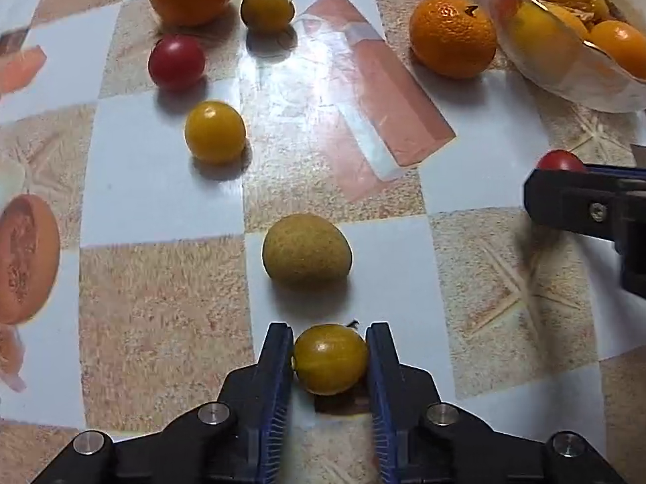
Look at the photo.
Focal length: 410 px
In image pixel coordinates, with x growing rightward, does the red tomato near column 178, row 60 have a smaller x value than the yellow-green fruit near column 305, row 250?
yes
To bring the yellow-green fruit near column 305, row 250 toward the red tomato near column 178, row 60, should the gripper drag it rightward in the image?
no
